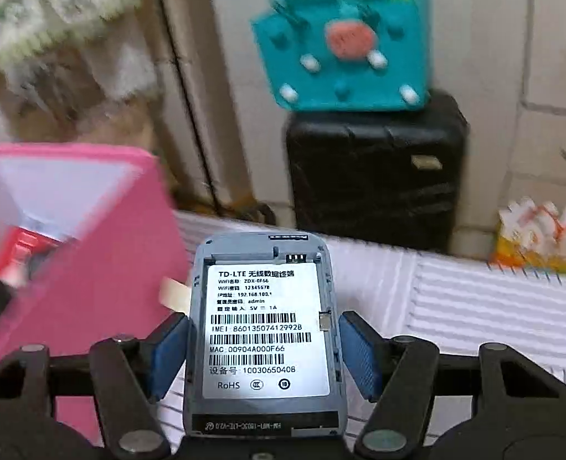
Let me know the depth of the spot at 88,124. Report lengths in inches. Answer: It's about 43.7 in away.
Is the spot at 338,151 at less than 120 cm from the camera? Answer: yes
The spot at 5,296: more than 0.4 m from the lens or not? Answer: no
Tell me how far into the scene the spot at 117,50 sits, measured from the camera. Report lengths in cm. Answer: About 106.1 cm from the camera.
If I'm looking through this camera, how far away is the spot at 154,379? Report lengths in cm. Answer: The depth is 9.5 cm.
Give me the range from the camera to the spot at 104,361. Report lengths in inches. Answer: 3.2 in or so.
